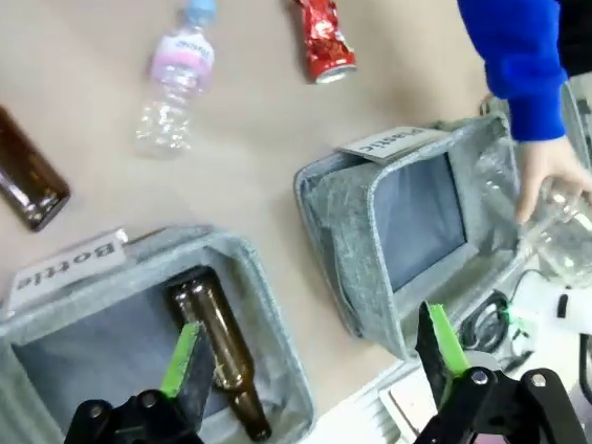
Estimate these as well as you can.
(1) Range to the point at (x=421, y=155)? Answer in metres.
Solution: 0.353 metres
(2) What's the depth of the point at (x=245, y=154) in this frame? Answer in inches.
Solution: 15.5 inches
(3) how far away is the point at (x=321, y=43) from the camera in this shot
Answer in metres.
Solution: 0.400 metres
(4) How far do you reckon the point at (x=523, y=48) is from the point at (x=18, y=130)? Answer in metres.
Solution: 0.461 metres
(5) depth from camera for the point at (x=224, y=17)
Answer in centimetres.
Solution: 38.2 centimetres
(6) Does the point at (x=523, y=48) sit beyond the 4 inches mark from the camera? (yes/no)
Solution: yes
